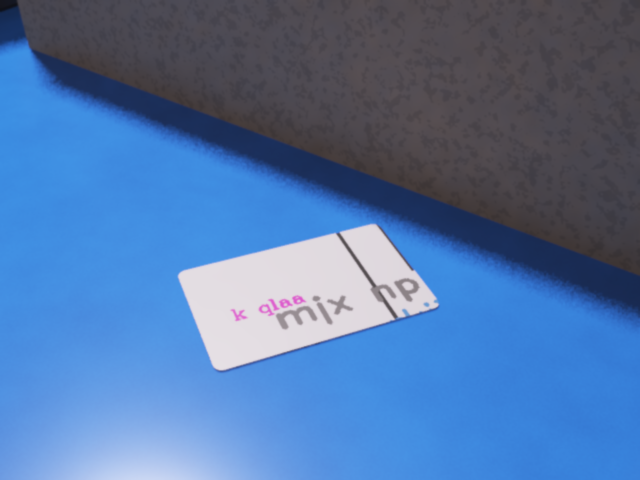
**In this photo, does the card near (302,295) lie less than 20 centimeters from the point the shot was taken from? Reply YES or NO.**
NO.

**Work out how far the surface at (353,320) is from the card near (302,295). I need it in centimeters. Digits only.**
2.3

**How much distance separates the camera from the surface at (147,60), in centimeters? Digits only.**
38.6

